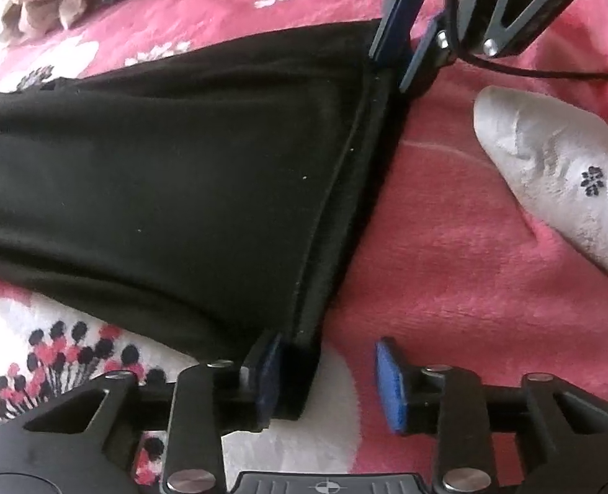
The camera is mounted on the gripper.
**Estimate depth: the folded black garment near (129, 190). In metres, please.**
Approx. 0.255 metres.

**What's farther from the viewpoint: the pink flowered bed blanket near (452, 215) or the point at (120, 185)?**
The point at (120, 185).

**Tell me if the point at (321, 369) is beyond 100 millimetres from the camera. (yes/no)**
Yes.

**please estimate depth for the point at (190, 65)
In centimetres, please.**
Approx. 30.6 centimetres.

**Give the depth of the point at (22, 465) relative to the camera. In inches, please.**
Approx. 2.3 inches.

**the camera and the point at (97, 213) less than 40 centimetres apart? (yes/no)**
Yes.

